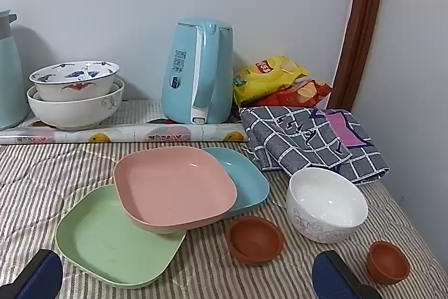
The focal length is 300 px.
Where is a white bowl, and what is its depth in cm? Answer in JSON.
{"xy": [327, 207], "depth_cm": 41.1}
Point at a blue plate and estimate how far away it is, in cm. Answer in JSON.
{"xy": [251, 183], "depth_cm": 44.8}
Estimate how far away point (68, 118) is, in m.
0.49
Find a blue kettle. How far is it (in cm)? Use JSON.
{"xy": [197, 92], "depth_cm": 49.7}
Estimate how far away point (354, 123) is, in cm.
56.4
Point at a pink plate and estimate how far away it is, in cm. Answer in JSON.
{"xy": [169, 189], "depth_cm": 38.8}
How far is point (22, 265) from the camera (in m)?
0.31
